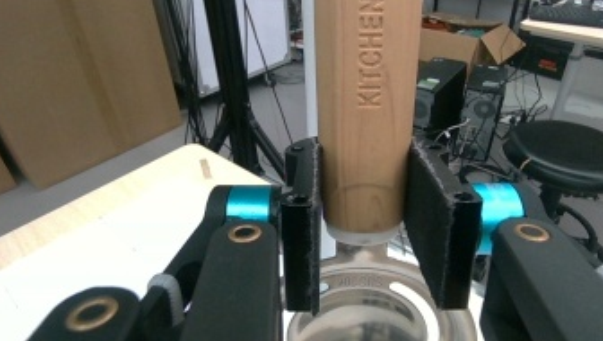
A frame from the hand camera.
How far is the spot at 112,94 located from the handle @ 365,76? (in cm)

My estimate is 196.1cm.

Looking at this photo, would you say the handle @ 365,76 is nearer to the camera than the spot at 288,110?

Yes

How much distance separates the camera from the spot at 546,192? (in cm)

The camera is 105.6cm from the spot at 546,192.

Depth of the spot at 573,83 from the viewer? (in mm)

Depth: 1524mm.

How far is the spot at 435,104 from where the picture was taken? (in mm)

It's about 1536mm away.

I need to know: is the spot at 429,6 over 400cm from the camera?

No

